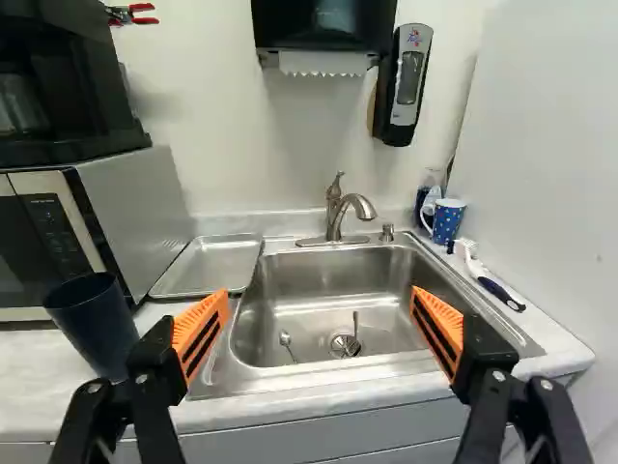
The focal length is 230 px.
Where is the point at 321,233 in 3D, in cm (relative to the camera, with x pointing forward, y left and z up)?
(87.5, -1.2, 3.3)

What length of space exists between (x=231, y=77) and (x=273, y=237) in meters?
0.502

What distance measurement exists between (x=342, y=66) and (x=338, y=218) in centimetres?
39.2

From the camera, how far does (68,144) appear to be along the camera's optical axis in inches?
15.19

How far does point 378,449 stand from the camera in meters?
0.436

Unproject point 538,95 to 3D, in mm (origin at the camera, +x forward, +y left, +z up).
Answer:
(487, -481, 322)

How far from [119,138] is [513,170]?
0.922 m

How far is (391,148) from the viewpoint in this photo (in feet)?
2.640

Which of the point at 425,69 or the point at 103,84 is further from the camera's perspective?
the point at 425,69

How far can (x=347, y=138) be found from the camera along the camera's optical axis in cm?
77.2

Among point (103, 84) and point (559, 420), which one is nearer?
point (559, 420)

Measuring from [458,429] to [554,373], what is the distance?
8.10 inches

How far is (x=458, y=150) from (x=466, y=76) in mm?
224

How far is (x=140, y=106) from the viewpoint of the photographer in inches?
25.93

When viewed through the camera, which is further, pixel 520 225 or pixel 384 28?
pixel 520 225

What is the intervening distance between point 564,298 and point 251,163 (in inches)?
34.44

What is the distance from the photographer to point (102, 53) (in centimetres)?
44.9

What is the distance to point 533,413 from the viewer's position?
9.8 cm

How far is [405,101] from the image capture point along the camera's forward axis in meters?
0.654

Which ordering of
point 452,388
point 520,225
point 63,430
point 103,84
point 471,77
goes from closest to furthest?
point 63,430 → point 452,388 → point 103,84 → point 520,225 → point 471,77

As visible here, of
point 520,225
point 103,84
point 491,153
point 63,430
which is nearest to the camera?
point 63,430

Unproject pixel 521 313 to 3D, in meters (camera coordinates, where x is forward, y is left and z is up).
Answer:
(0.500, -0.448, -0.156)

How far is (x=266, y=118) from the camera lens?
2.345ft
